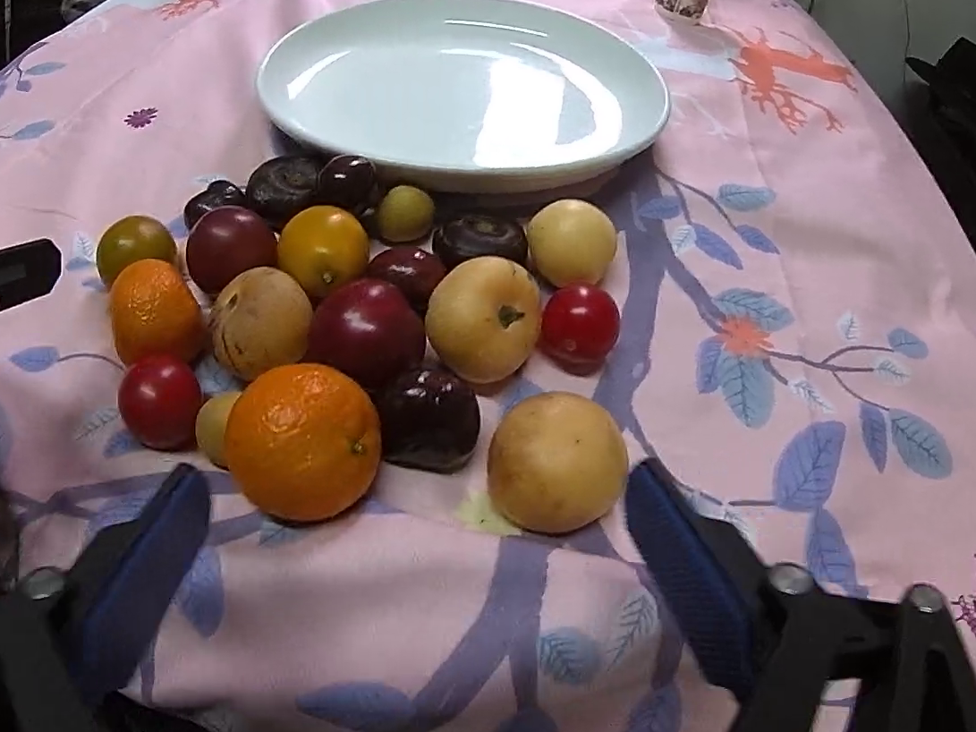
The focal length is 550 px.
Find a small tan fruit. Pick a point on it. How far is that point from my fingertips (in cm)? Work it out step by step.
Where the fingertips would meet: at (423, 468), depth ≈ 12.9 cm
Small tan fruit: at (259, 319), depth ≈ 18.2 cm
Forward = object depth − fingertip depth = 18.2 − 12.9 = 5.3 cm
Right of the fingertips ≈ -5.5 cm
Down from the fingertips ≈ -3.6 cm
Straight-line distance = √(forward² + right² + down²) = √(5.3² + (-5.5)² + (-3.6)²) = 8.4 cm
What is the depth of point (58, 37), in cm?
45.9
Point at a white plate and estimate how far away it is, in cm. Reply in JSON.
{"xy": [459, 92], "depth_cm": 33.4}
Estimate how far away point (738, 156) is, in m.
0.305
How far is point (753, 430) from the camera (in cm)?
18.1
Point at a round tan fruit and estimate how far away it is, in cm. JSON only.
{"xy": [558, 464], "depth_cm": 15.2}
